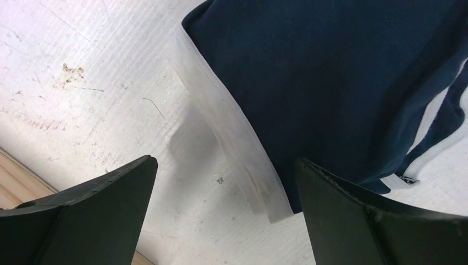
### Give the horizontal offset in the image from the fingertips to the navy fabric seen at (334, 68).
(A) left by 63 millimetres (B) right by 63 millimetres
B

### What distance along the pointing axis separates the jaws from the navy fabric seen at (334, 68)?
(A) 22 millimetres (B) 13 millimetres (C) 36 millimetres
C

